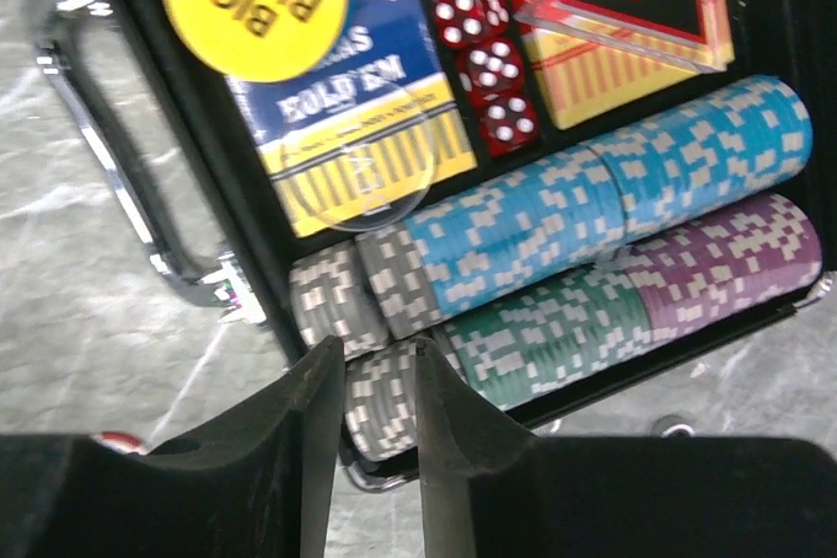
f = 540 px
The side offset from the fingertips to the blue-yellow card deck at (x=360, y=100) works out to 0.6 centimeters left.
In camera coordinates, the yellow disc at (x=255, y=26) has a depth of 15.2 centimeters.
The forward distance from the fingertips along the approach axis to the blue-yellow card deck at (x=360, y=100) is 7.2 centimeters.
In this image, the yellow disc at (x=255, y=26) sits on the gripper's left.
